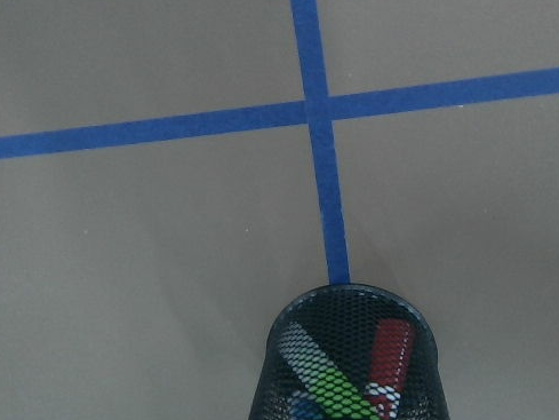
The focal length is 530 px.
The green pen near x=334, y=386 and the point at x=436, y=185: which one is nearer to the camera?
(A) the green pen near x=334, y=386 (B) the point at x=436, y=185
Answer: (A)
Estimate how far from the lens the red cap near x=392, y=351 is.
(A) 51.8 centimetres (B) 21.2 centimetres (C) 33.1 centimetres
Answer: (B)
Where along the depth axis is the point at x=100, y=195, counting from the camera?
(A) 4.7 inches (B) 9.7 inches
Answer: (B)
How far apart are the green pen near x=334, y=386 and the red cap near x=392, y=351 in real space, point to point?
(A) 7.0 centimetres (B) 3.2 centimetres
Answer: (B)
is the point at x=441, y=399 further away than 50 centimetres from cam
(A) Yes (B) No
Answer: (B)
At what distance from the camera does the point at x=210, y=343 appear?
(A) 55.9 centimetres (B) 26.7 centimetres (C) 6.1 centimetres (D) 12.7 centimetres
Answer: (B)
